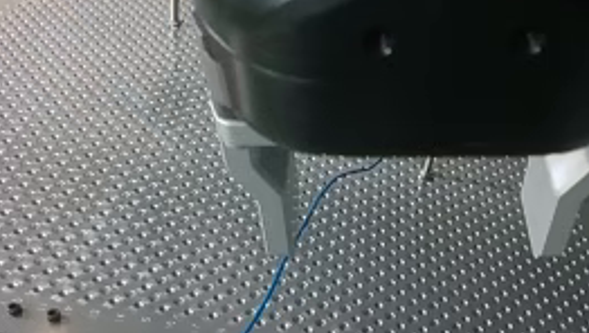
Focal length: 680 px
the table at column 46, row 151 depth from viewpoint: 27.9 inches
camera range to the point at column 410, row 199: 28.5 inches
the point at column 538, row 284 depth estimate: 25.2 inches
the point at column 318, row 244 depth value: 25.6 inches
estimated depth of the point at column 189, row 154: 29.0 inches
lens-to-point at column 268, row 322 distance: 22.3 inches
